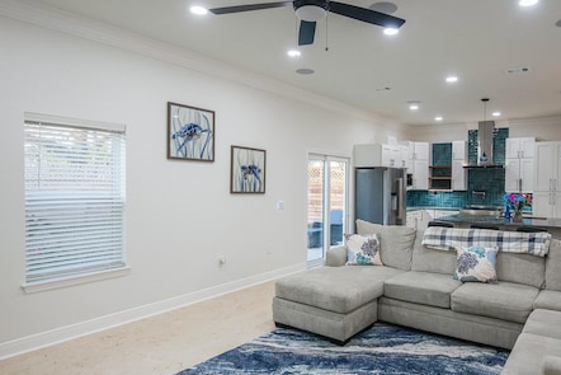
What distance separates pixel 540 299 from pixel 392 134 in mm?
6375

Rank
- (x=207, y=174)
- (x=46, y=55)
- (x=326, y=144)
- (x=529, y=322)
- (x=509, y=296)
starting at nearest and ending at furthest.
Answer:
(x=529, y=322) < (x=509, y=296) < (x=46, y=55) < (x=207, y=174) < (x=326, y=144)

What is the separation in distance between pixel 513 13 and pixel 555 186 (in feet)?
17.9

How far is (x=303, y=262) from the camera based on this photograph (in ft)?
21.3

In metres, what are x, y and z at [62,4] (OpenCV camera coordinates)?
(-1.81, -1.54, 3.62)

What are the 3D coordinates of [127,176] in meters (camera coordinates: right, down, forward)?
(-1.54, -0.11, 4.25)

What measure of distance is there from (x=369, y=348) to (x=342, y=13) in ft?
8.74

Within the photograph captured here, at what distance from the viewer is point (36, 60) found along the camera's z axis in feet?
12.0

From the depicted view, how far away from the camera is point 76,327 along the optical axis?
3851 millimetres

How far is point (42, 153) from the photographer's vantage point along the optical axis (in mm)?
3706

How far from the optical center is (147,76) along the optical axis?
4.41 metres

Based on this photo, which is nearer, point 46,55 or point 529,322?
point 529,322

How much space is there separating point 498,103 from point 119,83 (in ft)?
20.1

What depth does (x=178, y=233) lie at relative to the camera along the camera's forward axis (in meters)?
4.68

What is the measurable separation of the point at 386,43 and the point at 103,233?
137 inches

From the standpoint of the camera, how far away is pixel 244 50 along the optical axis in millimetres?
4546

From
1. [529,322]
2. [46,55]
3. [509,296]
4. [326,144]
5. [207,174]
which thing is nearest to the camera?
[529,322]

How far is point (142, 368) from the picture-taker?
3162 millimetres

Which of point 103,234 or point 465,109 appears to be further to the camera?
point 465,109

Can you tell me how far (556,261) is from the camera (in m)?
3.34

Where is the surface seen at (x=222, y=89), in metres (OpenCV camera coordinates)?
(-0.71, -1.24, 5.18)

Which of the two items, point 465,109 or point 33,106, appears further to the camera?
point 465,109

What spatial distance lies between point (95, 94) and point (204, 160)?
4.48ft
